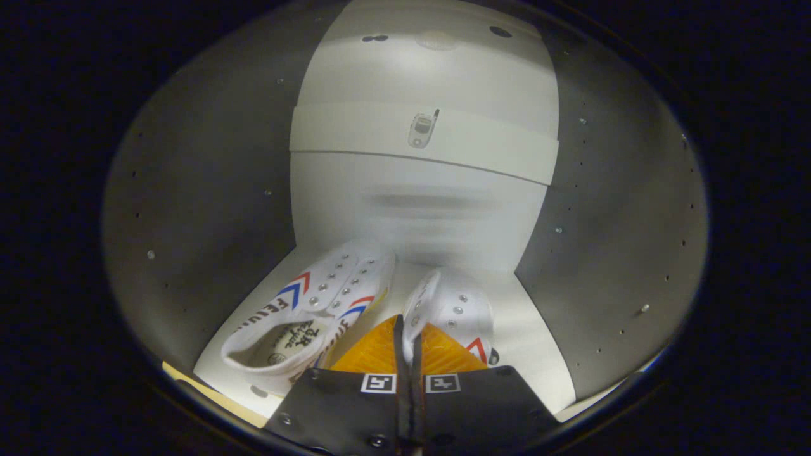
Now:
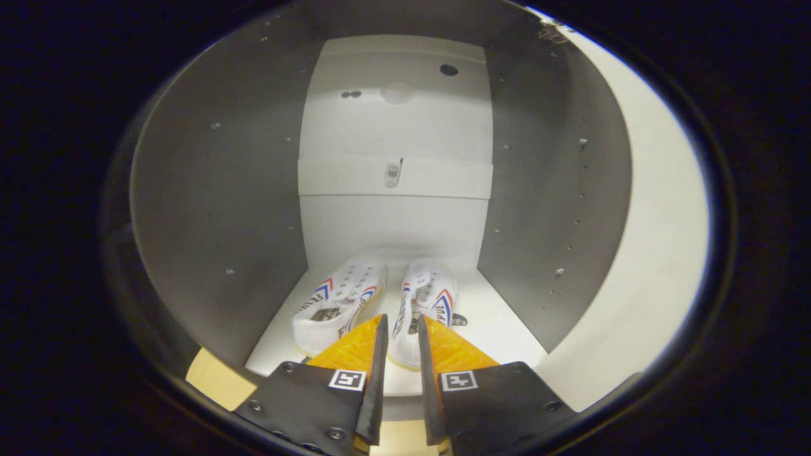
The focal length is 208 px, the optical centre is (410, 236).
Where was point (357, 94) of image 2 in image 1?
[383, 38]
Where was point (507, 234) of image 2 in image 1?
[571, 236]
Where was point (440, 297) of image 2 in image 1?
[468, 325]
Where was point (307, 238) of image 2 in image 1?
[296, 210]
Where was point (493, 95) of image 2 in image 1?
[555, 65]
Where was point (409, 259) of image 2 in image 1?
[429, 252]
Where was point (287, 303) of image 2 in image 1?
[250, 298]
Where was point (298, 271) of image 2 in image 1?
[280, 251]
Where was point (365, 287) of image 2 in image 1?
[356, 297]
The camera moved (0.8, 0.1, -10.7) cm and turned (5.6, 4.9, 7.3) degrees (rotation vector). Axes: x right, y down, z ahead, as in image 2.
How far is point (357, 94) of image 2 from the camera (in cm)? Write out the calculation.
Match in image 1: (383, 38)
Lens distortion: too large to triangulate
Depth by eye ~ 26.6 cm
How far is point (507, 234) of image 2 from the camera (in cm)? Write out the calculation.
Match in image 1: (571, 236)
Lens distortion: too large to triangulate
Depth by eye ~ 29.3 cm
